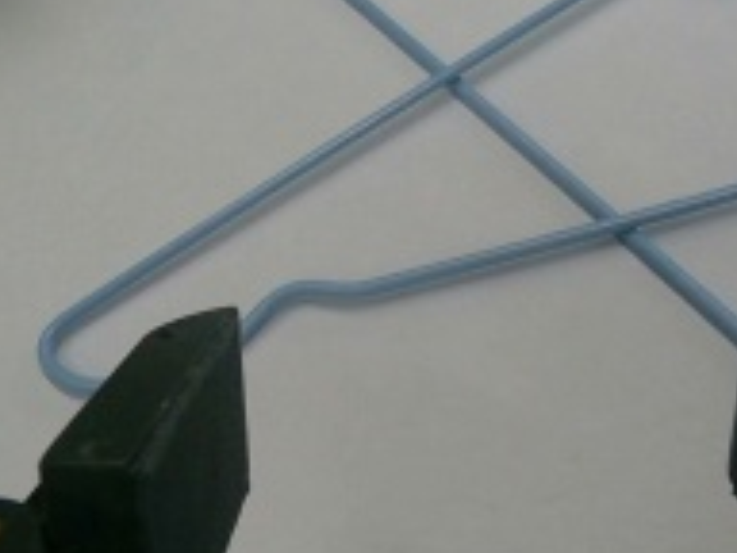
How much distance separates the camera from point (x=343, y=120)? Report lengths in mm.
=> Maybe 275 millimetres.
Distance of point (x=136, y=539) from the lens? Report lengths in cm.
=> 6.8 centimetres from the camera.
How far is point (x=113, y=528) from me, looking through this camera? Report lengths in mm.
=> I'd say 68 millimetres.
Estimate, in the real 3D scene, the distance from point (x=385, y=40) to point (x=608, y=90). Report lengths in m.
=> That's roughly 0.080 metres.
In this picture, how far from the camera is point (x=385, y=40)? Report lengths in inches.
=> Approximately 11.6 inches.
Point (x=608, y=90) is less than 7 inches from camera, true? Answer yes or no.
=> No.
